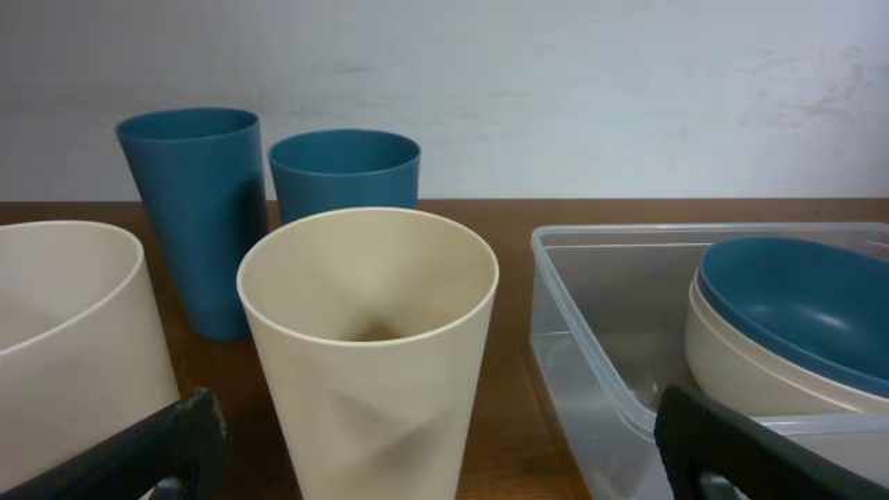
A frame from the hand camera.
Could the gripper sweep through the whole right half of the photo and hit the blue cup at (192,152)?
No

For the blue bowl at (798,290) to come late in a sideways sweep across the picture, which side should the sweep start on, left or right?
Left

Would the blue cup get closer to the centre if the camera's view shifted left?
Yes

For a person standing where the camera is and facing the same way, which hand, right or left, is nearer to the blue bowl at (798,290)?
Right

